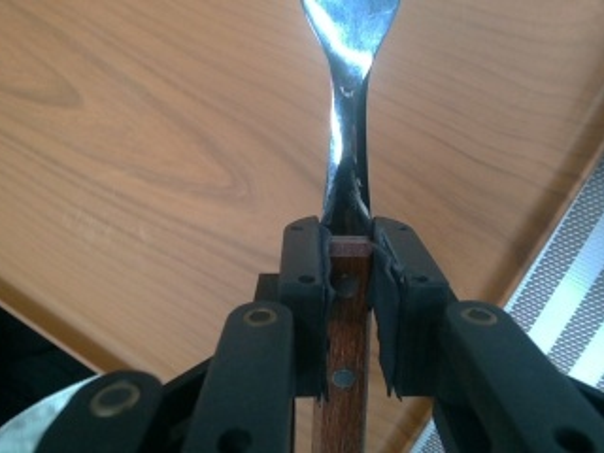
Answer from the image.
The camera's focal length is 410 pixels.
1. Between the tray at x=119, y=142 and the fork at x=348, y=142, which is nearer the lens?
the fork
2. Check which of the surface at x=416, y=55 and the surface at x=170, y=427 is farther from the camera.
The surface at x=416, y=55 is more distant.
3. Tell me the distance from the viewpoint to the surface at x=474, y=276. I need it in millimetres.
178 mm, roughly.
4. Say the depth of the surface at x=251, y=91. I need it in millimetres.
197 mm from the camera.
